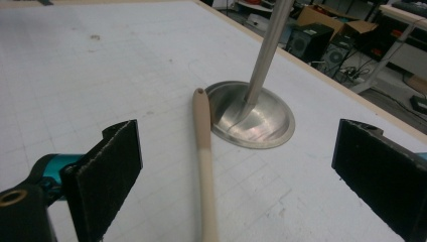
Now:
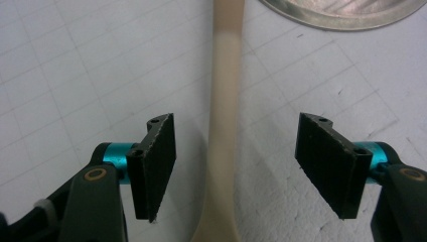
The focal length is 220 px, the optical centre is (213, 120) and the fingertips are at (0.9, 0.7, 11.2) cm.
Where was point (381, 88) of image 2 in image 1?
[281, 174]
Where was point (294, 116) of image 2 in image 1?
[242, 190]
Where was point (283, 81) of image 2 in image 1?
[234, 173]
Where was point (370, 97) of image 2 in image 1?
[276, 179]
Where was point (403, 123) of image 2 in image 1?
[294, 190]
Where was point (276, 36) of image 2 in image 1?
[227, 151]
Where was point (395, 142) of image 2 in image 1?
[293, 200]
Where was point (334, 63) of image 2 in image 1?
[257, 163]
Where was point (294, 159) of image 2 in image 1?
[245, 212]
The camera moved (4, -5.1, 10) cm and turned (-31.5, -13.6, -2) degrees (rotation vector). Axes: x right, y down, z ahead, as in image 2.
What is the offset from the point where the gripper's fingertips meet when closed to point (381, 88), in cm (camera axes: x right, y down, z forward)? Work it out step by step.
Match in image 1: (281, 174)
Lens distortion: small
Without the rotation = (281, 174) rotated by (31.5, 13.6, 2) degrees = (347, 52)
Parallax in y = 52 - 88 = -36 px
Pixels from centre = 52 - 120 = -68 px
Depth = (focal length * move down - pixels from centre * move ahead) / parallax = (220 * (-5.1) - (-68) * 10) / (-36) = (-1122 - (-680)) / (-36) = -442 / (-36) = 12.3 cm
Right of the camera = (x - centre x) * depth / focal length = (381 - 213) * 12.3 / 220 = 9.4 cm
Down from the camera = (y - centre y) * depth / focal length = (88 - 120) * 12.3 / 220 = -1.8 cm
Offset = (right, down, depth) - fingertips = (9.4, -1.8, 12.3) - (0.9, 0.7, 11.2) = (8.5, -2.5, 1.1) cm
Would the fingertips close on that exact spot? no
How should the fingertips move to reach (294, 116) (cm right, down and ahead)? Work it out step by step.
Match in image 1: (242, 190)
Lens distortion: small
Without the rotation = (242, 190) rotated by (31.5, 13.6, 2) degrees = (298, 68)
Parallax in y = 68 - 116 = -48 px
Pixels from centre = 68 - 120 = -52 px
Depth = (focal length * move down - pixels from centre * move ahead) / parallax = (220 * (-5.1) - (-52) * 10) / (-48) = (-1122 - (-520)) / (-48) = -602 / (-48) = 12.5 cm
Right of the camera = (x - centre x) * depth / focal length = (294 - 213) * 12.5 / 220 = 4.6 cm
Down from the camera = (y - centre y) * depth / focal length = (116 - 120) * 12.5 / 220 = -0.2 cm
Offset = (right, down, depth) - fingertips = (4.6, -0.2, 12.5) - (0.9, 0.7, 11.2) = (3.7, -0.9, 1.3) cm
Would the fingertips close on that exact spot? maybe
